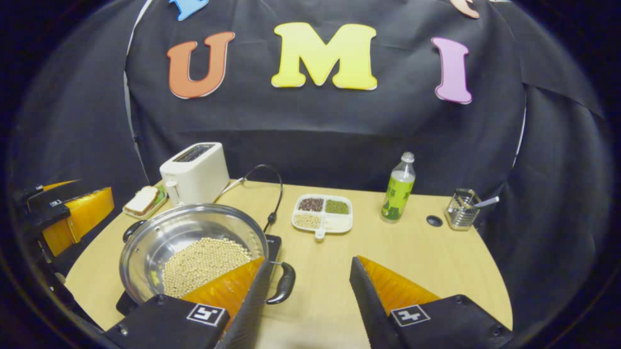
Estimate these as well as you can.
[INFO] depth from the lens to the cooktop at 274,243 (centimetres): 39.1
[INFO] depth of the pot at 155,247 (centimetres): 27.2
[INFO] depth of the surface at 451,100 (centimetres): 57.8
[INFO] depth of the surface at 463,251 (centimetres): 38.8
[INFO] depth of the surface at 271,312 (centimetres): 28.2
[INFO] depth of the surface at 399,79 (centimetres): 58.1
